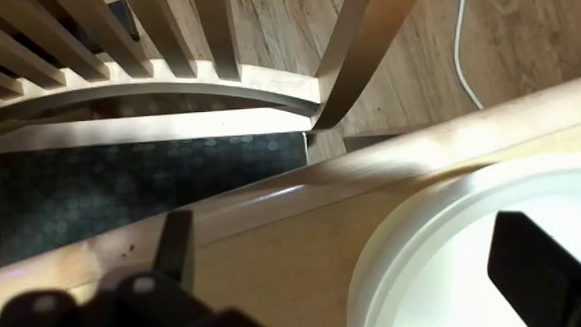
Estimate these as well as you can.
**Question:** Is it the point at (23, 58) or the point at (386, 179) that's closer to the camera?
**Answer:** It's the point at (386, 179).

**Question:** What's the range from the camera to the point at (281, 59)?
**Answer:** It's 1152 mm away.

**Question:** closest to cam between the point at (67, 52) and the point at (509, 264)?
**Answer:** The nearer one is the point at (509, 264).

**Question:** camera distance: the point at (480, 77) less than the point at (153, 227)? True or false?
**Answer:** false

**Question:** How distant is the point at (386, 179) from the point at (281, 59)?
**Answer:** Roughly 827 mm.

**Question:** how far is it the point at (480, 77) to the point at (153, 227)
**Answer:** That's roughly 1001 mm.

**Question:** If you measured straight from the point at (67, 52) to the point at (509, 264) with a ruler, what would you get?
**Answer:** Best guess: 411 mm.

